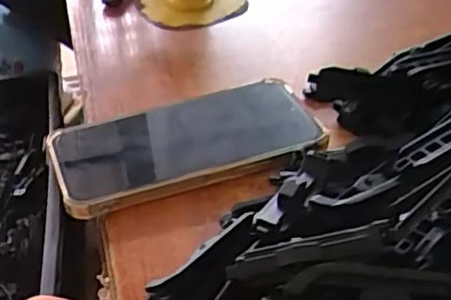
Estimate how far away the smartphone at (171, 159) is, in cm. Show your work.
Opposite edges: (56, 180), (306, 109)
Physical span across the line of sight ≈ 16.6 cm
Apparent span = √((306 - 56)² + (180 - 109)²) = 260 px
Focal length ≈ 650 px
Depth = focal length × physical span / apparent span = 650 × 16.6 / 260 = 41.5 cm
